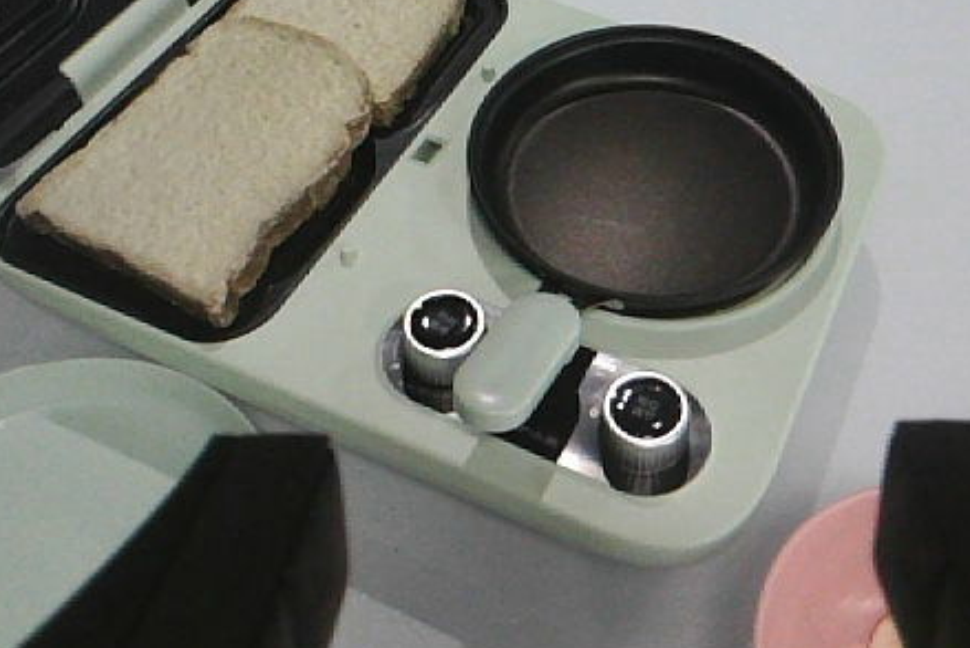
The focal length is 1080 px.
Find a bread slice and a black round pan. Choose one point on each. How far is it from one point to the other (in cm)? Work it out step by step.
Bread slice: pixel (186, 191), depth ≈ 45.2 cm
Black round pan: pixel (659, 169), depth ≈ 49.9 cm
Difference across the image ≈ 19.9 cm
Depth difference = 49.9 − 45.2 = 4.7 cm
Distance = √(difference across the image² + depth difference²) = √(19.9² + 4.7²) = 20.4 cm
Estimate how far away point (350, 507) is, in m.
0.448
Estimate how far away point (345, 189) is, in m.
0.481
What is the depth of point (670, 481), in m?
0.395
